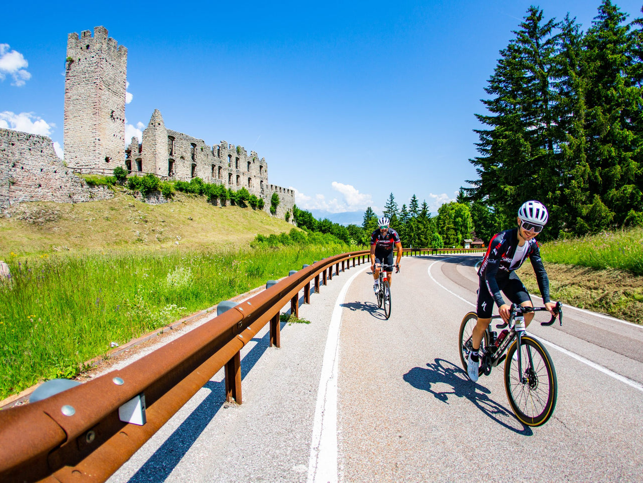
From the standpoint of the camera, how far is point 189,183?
49.1 metres

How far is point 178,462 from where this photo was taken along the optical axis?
2491mm

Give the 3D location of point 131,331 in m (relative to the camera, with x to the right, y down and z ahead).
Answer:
(-2.99, 1.42, 5.29)

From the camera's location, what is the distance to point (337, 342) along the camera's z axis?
17.8 feet

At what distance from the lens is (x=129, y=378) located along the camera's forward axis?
187 cm

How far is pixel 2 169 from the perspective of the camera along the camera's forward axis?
27343 mm

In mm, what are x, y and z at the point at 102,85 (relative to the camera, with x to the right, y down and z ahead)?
(-25481, -18158, 39401)

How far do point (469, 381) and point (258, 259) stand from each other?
38.7 ft

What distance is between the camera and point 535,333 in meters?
6.40

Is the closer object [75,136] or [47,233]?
[47,233]

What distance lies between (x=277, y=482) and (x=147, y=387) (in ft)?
3.73

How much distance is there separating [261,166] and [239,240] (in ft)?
102

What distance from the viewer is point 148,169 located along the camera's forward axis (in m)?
46.3

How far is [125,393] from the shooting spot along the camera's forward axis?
1.76m

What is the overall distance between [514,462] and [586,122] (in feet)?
88.1

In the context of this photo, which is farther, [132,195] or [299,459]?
[132,195]

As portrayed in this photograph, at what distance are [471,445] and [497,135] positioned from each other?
30769 mm

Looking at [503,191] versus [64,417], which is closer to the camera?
[64,417]

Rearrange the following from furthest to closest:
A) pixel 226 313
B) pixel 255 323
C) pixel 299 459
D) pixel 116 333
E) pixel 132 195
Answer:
pixel 132 195, pixel 116 333, pixel 255 323, pixel 226 313, pixel 299 459

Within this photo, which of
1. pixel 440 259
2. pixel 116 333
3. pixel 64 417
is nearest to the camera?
pixel 64 417

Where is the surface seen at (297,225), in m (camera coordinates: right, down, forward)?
(-5.45, -3.85, 78.41)

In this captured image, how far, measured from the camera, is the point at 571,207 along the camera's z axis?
20511mm

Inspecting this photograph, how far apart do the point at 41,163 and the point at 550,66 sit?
42875mm
